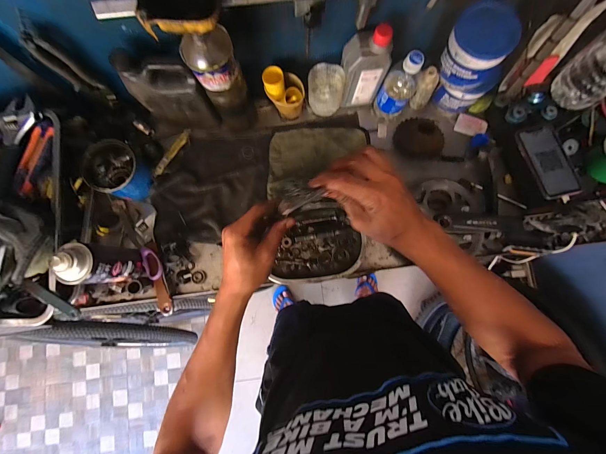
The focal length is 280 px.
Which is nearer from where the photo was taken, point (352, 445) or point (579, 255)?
point (352, 445)

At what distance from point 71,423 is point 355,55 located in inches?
76.34

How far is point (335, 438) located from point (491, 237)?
0.516 meters

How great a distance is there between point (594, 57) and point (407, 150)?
34.7 centimetres

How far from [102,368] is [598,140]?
6.473ft

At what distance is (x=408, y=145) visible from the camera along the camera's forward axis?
60.5cm

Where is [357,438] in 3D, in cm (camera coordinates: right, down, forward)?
(4.2, 16.6, 21.8)

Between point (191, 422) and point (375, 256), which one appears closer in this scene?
point (191, 422)

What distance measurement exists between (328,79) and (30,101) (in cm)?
55.8

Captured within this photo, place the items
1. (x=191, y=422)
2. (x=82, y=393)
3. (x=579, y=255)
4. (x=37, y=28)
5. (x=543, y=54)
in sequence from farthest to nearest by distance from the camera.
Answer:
(x=82, y=393) → (x=579, y=255) → (x=543, y=54) → (x=37, y=28) → (x=191, y=422)

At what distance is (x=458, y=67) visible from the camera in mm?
495

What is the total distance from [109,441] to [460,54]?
197.0 centimetres

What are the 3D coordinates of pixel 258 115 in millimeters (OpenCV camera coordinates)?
(-105, -259, 643)

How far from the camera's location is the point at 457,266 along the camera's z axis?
1.102 feet

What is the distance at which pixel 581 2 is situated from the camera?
411 mm

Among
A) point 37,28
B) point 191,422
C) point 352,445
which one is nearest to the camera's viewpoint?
point 352,445

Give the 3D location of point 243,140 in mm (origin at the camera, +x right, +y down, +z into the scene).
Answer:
(-134, -196, 623)

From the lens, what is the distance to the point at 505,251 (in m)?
0.556

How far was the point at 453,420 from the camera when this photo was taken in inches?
8.04

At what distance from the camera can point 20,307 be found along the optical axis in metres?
0.492

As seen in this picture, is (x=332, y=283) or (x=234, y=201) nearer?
(x=234, y=201)

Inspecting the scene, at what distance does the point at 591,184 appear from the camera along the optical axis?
0.535 m

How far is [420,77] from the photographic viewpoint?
0.536m
